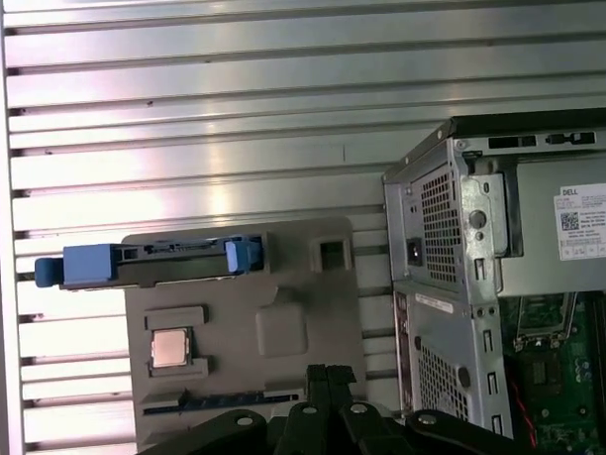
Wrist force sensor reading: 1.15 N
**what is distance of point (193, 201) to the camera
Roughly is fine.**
I'd say 38 cm.

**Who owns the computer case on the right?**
The photo can't tell.

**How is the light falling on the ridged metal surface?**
It is uneven, with bright, glaring reflections toward the left side.

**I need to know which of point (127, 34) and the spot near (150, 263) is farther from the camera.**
Probably point (127, 34).

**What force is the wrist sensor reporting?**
1.15 N

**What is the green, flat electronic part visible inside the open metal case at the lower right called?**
Motherboard

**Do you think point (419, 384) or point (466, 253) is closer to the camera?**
It's point (466, 253).

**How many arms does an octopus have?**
Eight

